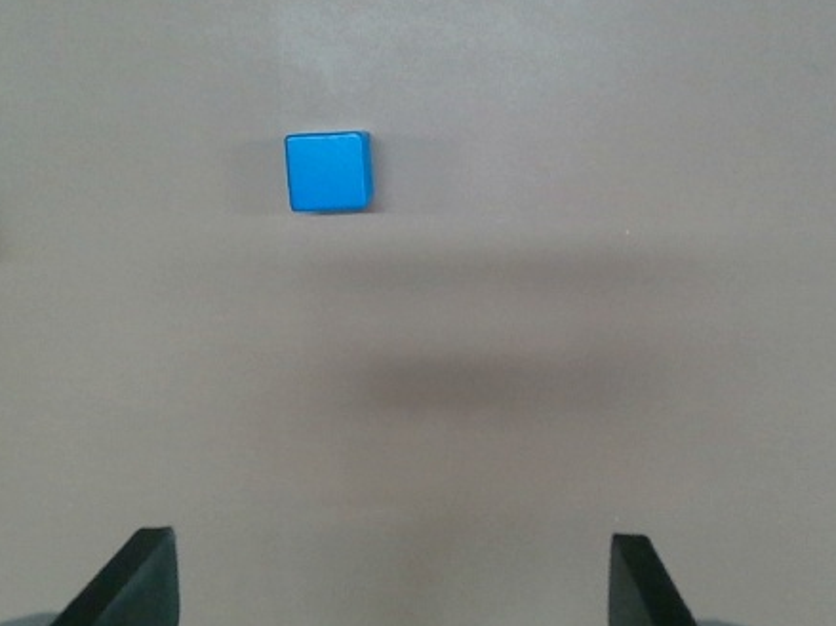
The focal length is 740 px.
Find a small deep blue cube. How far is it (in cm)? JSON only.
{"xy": [326, 162], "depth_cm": 47.5}
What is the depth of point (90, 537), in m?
0.59
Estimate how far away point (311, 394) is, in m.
0.56
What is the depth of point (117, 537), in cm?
58.6
